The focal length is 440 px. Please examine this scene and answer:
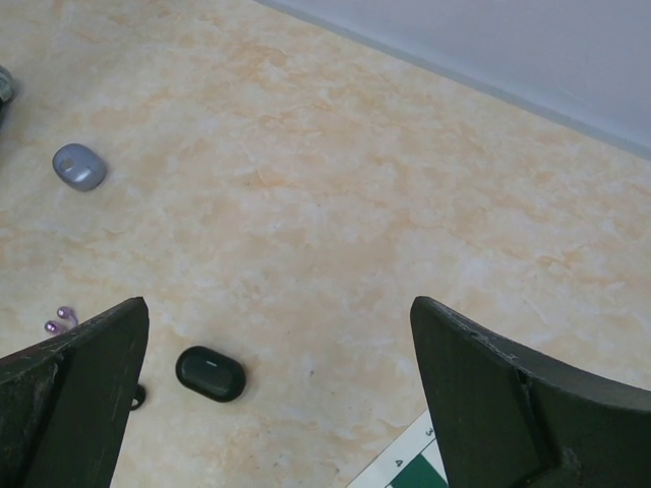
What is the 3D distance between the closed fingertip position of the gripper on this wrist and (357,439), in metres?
0.280

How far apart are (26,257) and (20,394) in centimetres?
47.2

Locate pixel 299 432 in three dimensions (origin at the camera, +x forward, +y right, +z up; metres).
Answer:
(0.383, -0.023, -0.165)

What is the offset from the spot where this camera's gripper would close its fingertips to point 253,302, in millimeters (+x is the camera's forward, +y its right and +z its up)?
(288, -56, -37)

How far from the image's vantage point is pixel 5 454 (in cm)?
6.8

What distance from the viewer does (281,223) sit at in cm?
47.6

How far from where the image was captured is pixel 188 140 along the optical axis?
1.725ft

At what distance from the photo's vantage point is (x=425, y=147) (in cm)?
52.0

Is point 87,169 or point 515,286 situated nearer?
point 515,286

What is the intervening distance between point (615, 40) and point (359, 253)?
1.109ft

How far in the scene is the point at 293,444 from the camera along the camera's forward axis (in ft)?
1.243

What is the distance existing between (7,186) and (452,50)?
1.886ft

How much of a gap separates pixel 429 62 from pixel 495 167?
7.17 inches

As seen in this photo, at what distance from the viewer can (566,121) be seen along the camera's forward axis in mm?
549

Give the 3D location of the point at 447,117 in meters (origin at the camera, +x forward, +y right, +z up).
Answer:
(0.540, 0.144, 0.152)

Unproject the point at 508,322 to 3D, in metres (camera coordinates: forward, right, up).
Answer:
(0.430, 0.172, -0.075)

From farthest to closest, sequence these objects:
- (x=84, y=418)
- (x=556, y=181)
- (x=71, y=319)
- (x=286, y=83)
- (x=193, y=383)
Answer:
(x=286, y=83) > (x=556, y=181) > (x=71, y=319) > (x=193, y=383) > (x=84, y=418)

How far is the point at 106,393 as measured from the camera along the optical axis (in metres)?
0.108

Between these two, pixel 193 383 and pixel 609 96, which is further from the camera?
pixel 609 96

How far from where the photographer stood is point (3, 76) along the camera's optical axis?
527mm

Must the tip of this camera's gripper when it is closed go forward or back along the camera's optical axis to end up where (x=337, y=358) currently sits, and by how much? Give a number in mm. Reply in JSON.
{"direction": "forward", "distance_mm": 264}

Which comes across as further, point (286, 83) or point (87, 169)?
point (286, 83)

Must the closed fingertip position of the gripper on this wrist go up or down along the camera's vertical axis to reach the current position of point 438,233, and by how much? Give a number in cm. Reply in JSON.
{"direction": "up", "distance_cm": 3.3}

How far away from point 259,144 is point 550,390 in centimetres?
48.3

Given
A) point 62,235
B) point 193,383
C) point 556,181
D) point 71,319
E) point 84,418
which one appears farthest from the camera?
point 556,181

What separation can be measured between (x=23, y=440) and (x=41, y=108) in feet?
2.014

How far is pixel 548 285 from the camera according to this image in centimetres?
44.7
